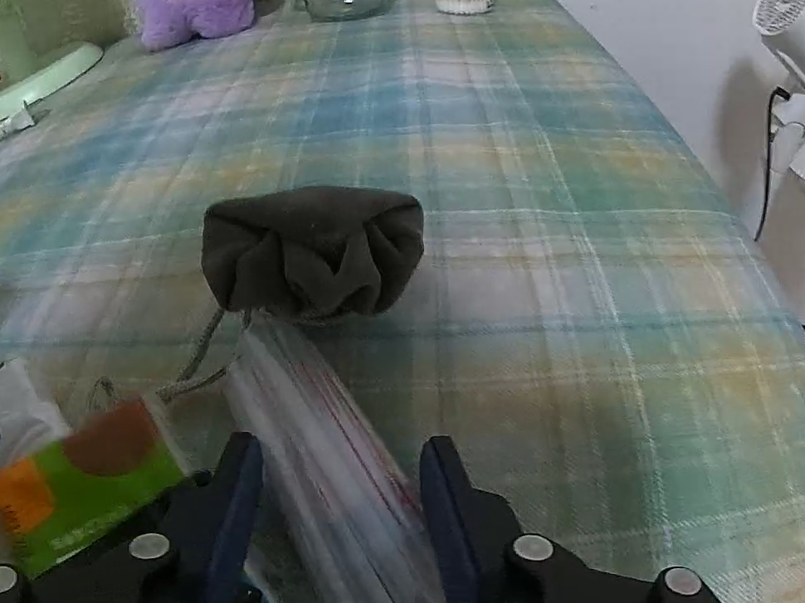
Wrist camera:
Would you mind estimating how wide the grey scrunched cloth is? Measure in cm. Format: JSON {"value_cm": 3.4}
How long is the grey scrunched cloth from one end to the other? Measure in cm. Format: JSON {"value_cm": 5.9}
